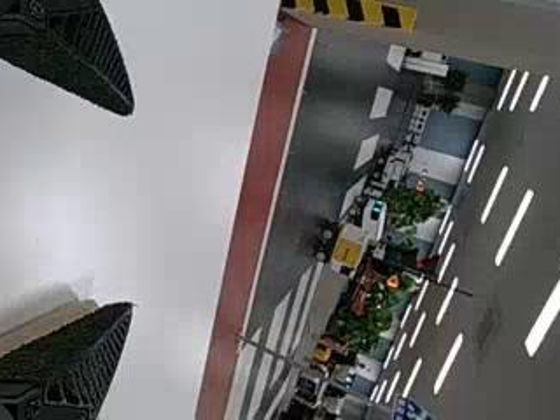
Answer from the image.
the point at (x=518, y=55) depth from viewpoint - 184 cm
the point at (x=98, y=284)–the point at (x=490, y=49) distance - 213 cm
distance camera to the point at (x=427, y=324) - 980 cm
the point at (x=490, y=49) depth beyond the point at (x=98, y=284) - 149 cm
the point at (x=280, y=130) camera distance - 306 cm
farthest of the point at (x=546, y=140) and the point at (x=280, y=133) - The point at (x=546, y=140)
